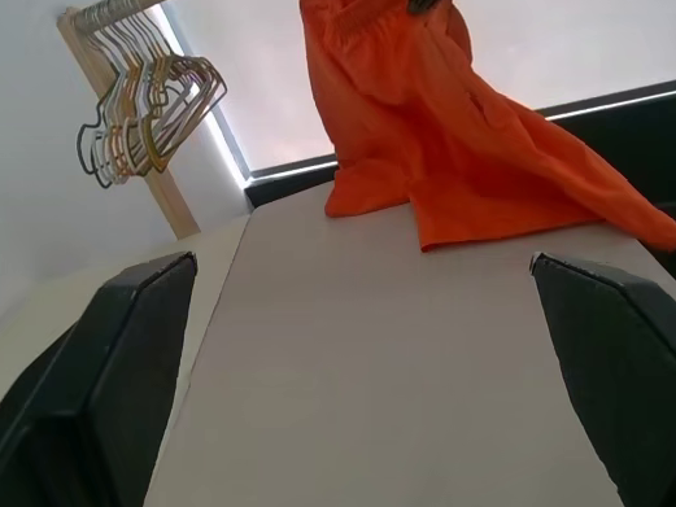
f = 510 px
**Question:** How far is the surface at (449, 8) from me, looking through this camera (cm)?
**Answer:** 52.3

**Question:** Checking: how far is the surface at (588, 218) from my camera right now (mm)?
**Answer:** 450

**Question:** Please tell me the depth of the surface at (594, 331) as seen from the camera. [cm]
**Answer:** 8.6

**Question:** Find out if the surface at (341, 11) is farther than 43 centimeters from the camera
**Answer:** yes

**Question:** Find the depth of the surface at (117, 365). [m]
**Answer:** 0.065

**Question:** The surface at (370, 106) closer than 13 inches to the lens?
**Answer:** no

